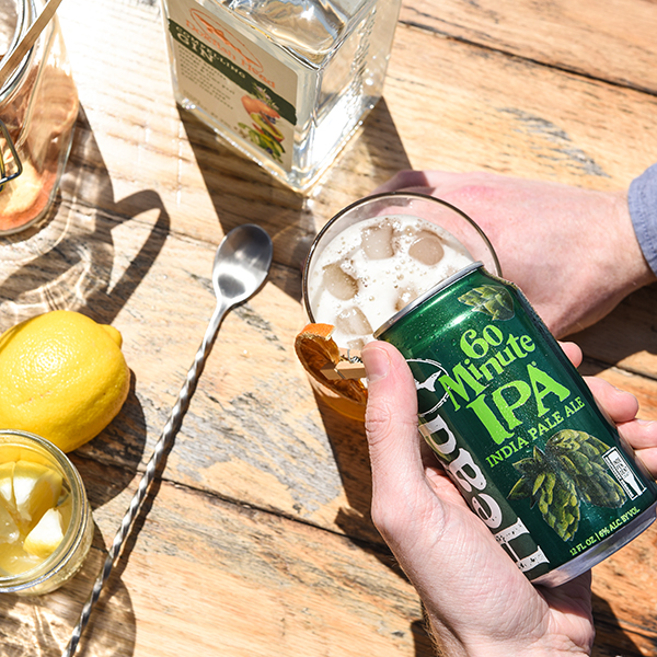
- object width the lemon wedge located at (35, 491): 0.9 in
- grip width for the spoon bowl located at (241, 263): 1.1 in
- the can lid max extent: 2.1 in
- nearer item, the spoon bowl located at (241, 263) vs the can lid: The can lid
